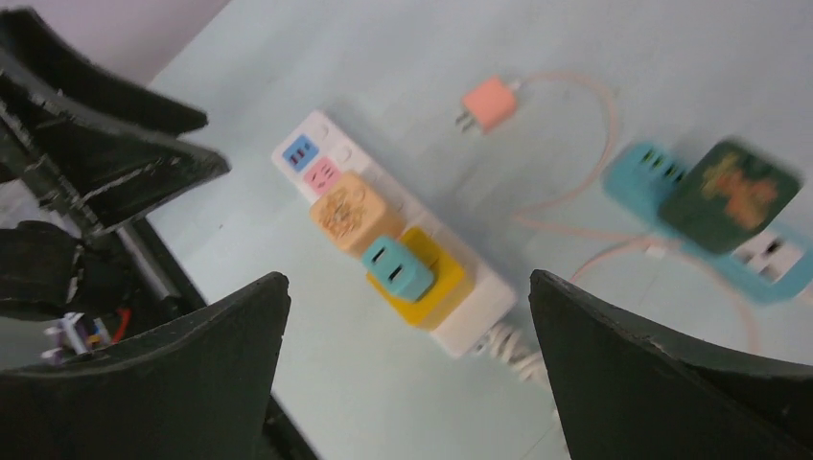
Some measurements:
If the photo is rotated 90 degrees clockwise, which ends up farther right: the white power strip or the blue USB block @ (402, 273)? the white power strip
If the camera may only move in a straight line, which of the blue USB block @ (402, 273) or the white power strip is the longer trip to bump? the white power strip
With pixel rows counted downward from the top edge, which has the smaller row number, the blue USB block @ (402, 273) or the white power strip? the white power strip
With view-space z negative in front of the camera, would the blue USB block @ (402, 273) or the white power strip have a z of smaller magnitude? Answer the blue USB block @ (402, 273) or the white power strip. the blue USB block
